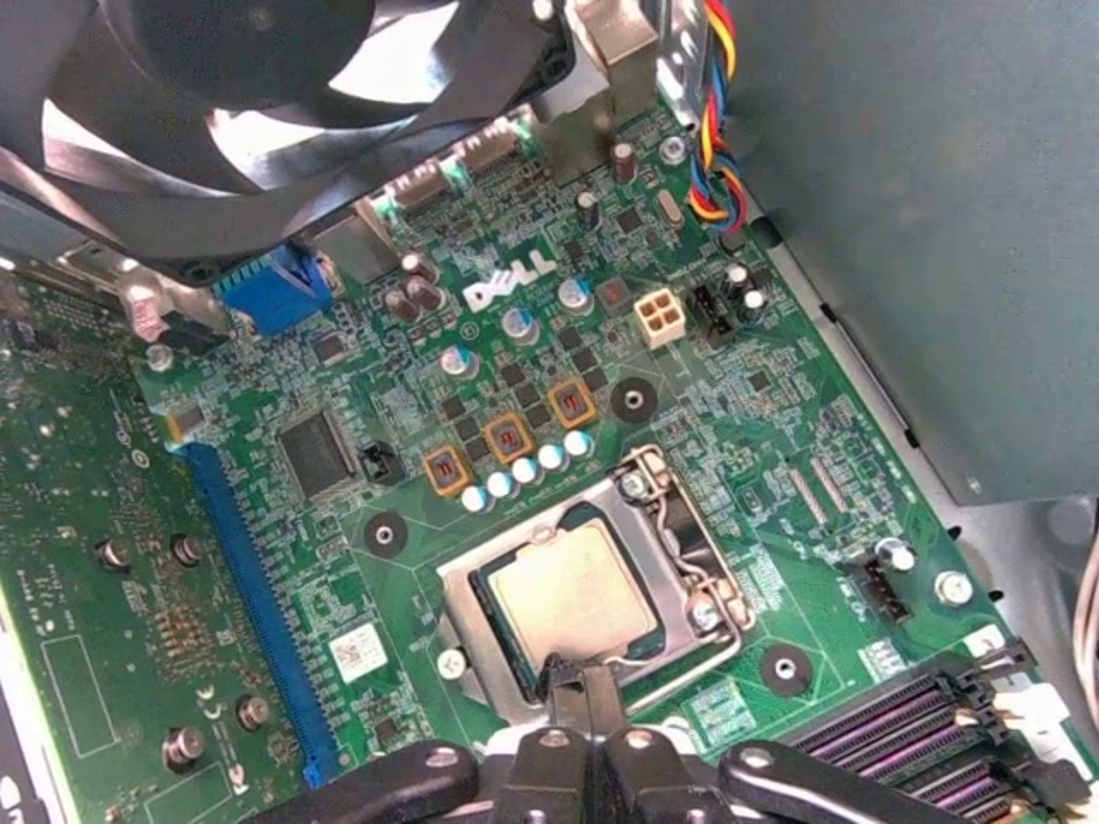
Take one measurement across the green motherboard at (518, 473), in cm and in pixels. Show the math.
True span ≈ 18.3 cm
Edges: (19, 635), (841, 369)
Span in pixels = √((841 − 19)² + (635 − 369)²) = 864 px
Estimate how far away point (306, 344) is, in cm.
19.6
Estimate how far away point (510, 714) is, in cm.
16.6
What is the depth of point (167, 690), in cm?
13.6
